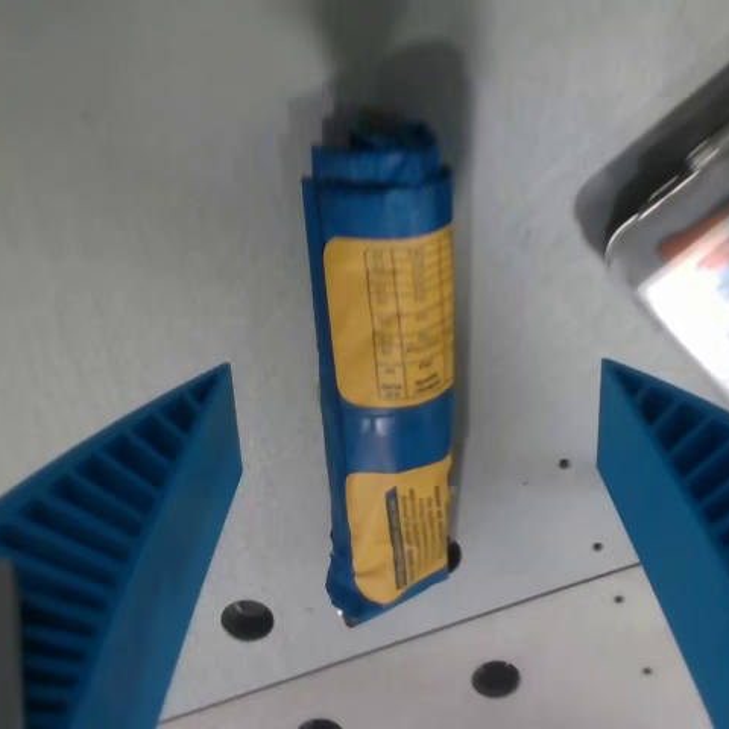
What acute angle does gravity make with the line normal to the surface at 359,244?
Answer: 24 deg.
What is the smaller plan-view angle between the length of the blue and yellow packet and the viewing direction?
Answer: 4 deg.
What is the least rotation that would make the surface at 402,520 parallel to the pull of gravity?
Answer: 80 deg.
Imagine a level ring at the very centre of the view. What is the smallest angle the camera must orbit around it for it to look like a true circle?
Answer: 26 deg.
